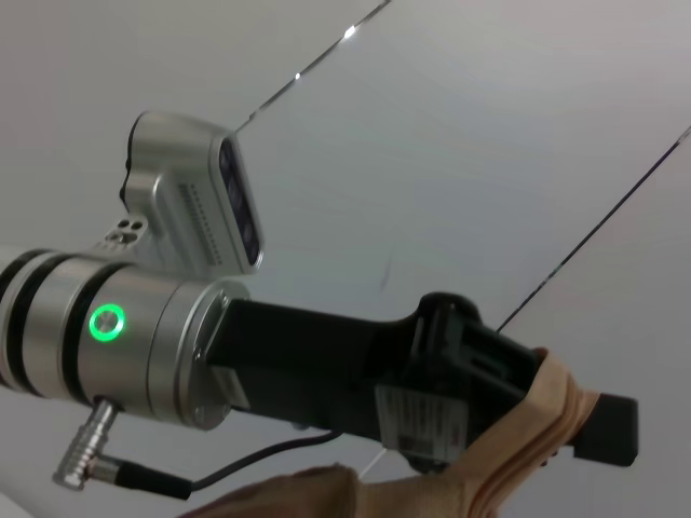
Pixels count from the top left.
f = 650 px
<question>Compute the depth of the point at 4,35 in camera coordinates. Give it in centimeters.</question>
<answer>roughly 59.0 cm</answer>
<question>Compute the depth of the point at 259,79 in camera coordinates. Give it in centimeters.</question>
<answer>roughly 67.8 cm</answer>
<question>Compute the depth of the point at 267,49 in camera coordinates. Give it in centimeters.</question>
<answer>roughly 67.7 cm</answer>
<question>Compute the depth of the point at 305,280 in camera coordinates. Give it in centimeters.</question>
<answer>roughly 72.4 cm</answer>
<question>Compute the depth of the point at 541,62 in camera coordinates. Give it in centimeters.</question>
<answer>roughly 80.6 cm</answer>
<question>Compute the depth of the point at 315,131 in camera coordinates. Give it in centimeters.</question>
<answer>roughly 70.7 cm</answer>
<question>Taking depth into account, what's the distance between the point at 267,49 and the point at 541,62? Give it in centimeters.</question>
<answer>roughly 34.5 cm</answer>
<question>Compute the norm of the vector from the point at 40,149 to the point at 259,79. Give it in centimeters.</question>
<answer>roughly 22.1 cm</answer>
